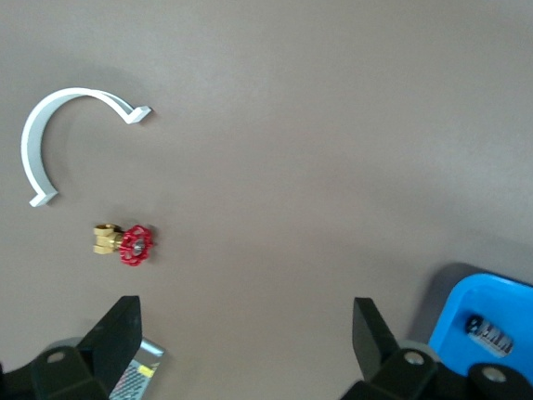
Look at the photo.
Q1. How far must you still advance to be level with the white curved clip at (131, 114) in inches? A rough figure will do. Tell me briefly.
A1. Approx. 11 inches.

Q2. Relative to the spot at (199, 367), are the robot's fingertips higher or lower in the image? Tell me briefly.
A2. In the image, the robot's fingertips appear higher than the spot at (199, 367).

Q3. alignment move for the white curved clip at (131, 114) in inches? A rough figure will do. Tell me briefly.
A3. Roughly 6 inches left and 5 inches up.

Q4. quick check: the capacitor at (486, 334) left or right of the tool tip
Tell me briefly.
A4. Should be right.

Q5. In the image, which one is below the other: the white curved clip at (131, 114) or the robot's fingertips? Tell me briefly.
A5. The robot's fingertips appear below the white curved clip at (131, 114) in the image.

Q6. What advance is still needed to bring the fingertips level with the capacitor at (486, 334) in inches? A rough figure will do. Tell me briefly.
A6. Roughly 10 inches.

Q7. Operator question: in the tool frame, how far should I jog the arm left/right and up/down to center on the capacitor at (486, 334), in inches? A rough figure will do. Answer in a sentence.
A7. You'd move 10 inches right and 6 inches down.

